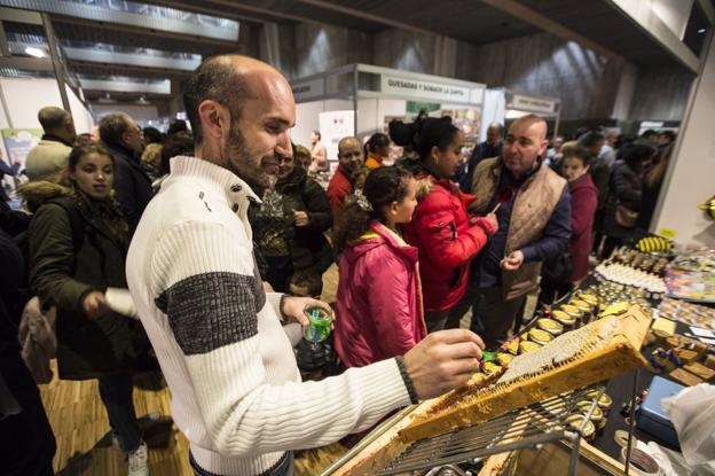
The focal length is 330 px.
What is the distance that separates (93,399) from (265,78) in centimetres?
282

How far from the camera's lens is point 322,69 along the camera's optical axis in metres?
12.0

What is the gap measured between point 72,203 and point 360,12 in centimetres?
847

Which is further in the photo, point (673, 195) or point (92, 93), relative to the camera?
point (92, 93)

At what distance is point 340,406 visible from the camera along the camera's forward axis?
55cm

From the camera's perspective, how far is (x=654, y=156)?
13.9 ft

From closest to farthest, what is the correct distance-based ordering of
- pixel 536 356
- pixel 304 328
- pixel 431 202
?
pixel 536 356
pixel 304 328
pixel 431 202

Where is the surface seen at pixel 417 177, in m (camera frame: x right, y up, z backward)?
(0.36, 0.36, -1.94)

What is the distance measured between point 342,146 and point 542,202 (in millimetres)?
1796

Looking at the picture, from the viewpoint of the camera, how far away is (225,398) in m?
0.52

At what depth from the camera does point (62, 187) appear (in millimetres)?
1481

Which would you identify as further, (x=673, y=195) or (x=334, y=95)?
(x=334, y=95)

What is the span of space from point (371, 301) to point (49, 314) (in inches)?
58.0

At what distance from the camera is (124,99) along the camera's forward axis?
23609mm

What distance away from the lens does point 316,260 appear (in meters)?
2.79

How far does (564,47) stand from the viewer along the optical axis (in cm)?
1043

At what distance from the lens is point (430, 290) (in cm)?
204

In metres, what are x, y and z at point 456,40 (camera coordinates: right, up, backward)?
(3.35, 6.65, -11.08)

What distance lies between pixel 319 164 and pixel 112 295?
15.1 ft

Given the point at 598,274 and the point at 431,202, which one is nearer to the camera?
the point at 431,202

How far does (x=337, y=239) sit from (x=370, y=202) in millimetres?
248

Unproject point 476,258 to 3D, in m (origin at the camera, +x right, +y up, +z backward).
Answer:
(0.82, -0.14, -2.27)

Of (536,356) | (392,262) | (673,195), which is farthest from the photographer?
(673,195)
